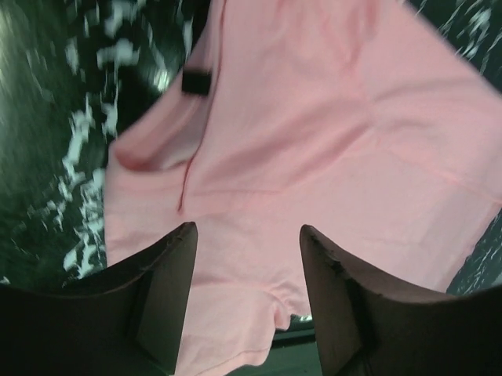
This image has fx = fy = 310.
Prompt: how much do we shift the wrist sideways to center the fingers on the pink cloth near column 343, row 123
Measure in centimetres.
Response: Right: 8.1 cm

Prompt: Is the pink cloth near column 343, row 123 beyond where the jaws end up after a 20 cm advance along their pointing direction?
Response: No

